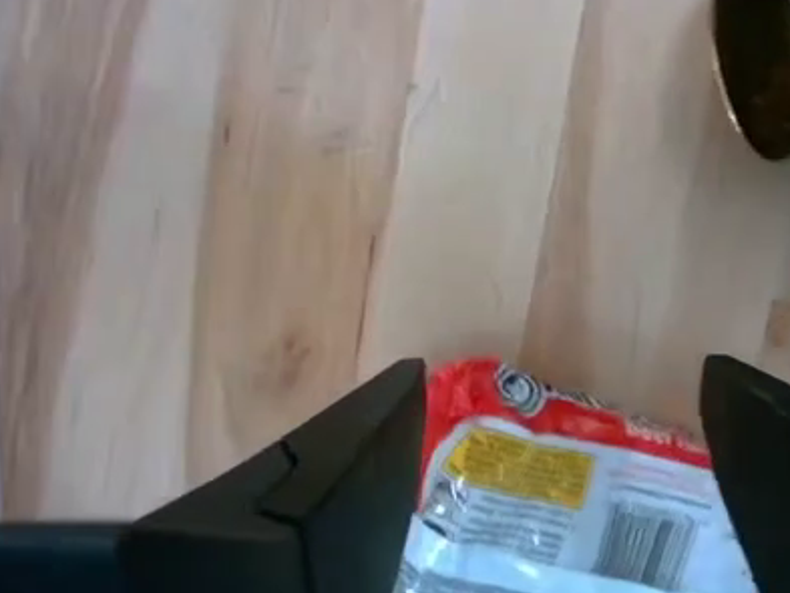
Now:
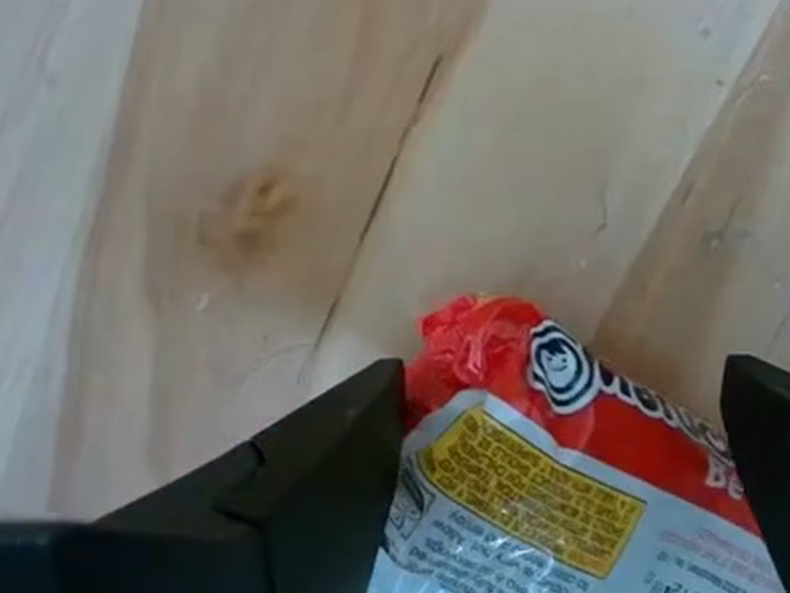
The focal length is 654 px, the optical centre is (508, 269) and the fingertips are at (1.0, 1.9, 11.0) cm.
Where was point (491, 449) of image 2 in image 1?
[494, 448]
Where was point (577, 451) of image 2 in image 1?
[546, 435]
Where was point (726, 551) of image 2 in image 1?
[650, 473]
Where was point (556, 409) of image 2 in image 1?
[525, 415]
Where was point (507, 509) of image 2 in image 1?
[514, 482]
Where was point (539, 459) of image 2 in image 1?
[525, 446]
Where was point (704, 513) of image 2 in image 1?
[630, 453]
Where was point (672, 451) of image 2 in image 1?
[602, 421]
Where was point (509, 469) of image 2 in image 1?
[509, 457]
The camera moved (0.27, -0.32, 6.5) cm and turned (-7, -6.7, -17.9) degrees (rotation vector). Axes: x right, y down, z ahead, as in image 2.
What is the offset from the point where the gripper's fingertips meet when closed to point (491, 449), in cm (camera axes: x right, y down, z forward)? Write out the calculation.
In image 1: (494, 448)
Lens distortion: small
Without the rotation = (494, 448) rotated by (7, 6.7, 17.9) degrees = (528, 365)
Parallax in y = 365 − 449 = -84 px
Pixels from centre = 365 − 269 = 96 px
Depth = (focal length × move down − pixels from centre × move ahead) ÷ parallax = (654 × (-0.32) − 96 × 6.5) ÷ (-84) = (-209.28 − 624) ÷ (-84) = -833.28 ÷ (-84) = 9.9 cm
Right of the camera = (x − centre x) × depth ÷ focal length = (491 − 508) × 9.9 ÷ 654 = -0.3 cm
Down from the camera = (y − centre y) × depth ÷ focal length = (449 − 269) × 9.9 ÷ 654 = 2.7 cm
From the fingertips = (right, down, depth) − fingertips = (-0.3, 2.7, 9.9) − (1.0, 1.9, 11.0) = (-1.3, 0.8, -1.1) cm
Between the fingers? yes
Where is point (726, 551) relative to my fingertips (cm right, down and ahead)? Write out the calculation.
In image 1: (650, 473)
Lens distortion: small
Without the rotation = (650, 473) rotated by (7, 6.7, 17.9) degrees = (667, 438)
Parallax in y = 438 − 551 = -113 px
Pixels from centre = 438 − 269 = 169 px
Depth = (focal length × move down − pixels from centre × move ahead) ÷ parallax = (654 × (-0.32) − 169 × 6.5) ÷ (-113) = (-209.28 − 1098.5) ÷ (-113) = -1307.78 ÷ (-113) = 11.6 cm
Right of the camera = (x − centre x) × depth ÷ focal length = (726 − 508) × 11.6 ÷ 654 = 3.9 cm
Down from the camera = (y − centre y) × depth ÷ focal length = (551 − 269) × 11.6 ÷ 654 = 5.0 cm
From the fingertips = (right, down, depth) − fingertips = (3.9, 5.0, 11.6) − (1.0, 1.9, 11.0) = (2.9, 3.1, 0.6) cm
Between the fingers? no
